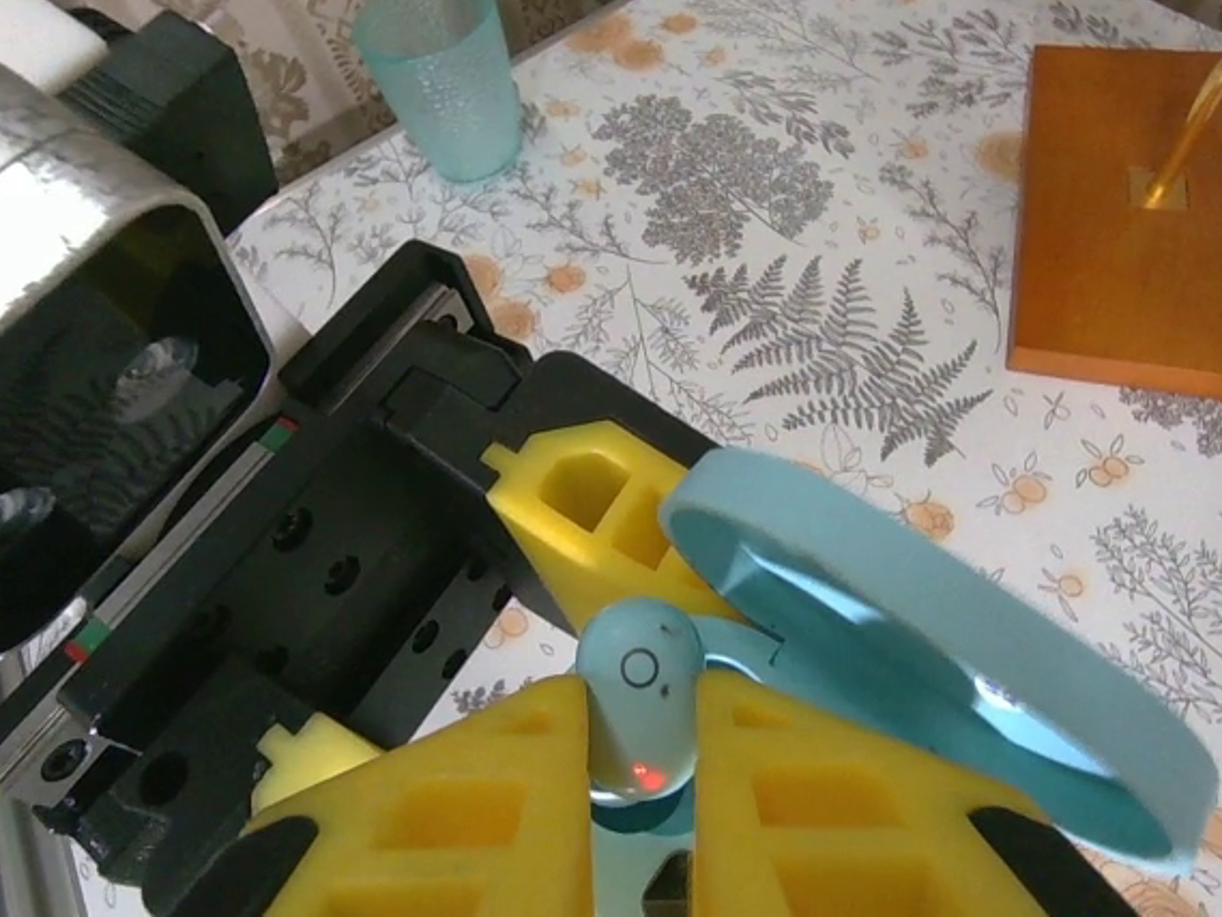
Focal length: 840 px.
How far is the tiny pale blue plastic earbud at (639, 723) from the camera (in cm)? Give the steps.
Physical span ≈ 2.1 cm
Edges: (639, 600), (639, 799)
Apparent span = 799 − 600 = 199 px
Distance = focal length × physical span ÷ apparent span = 840 × 2.1 ÷ 199 = 8.9 cm
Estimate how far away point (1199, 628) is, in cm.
31.4
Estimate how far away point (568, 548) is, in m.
0.110
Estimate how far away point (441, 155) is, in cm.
48.1
